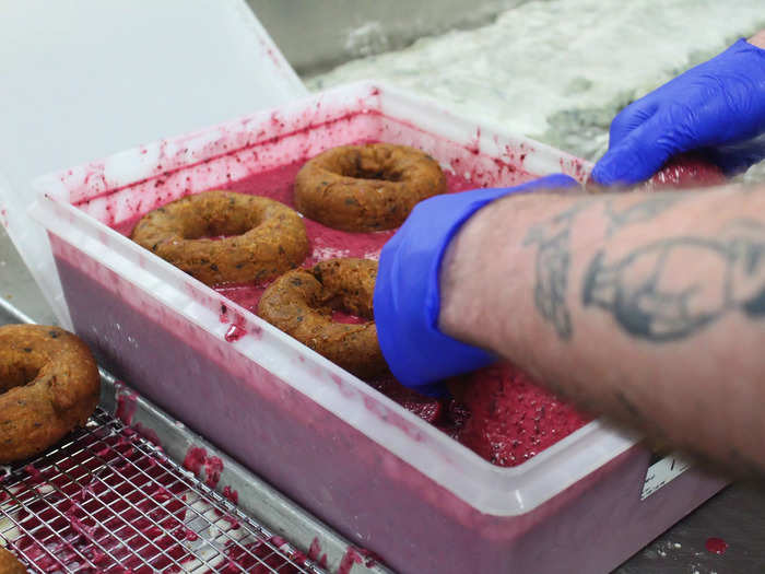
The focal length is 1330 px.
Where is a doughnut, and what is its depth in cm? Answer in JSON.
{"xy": [243, 243], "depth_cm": 70.2}
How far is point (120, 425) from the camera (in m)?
0.678
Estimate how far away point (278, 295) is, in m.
0.659
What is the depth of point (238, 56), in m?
0.877
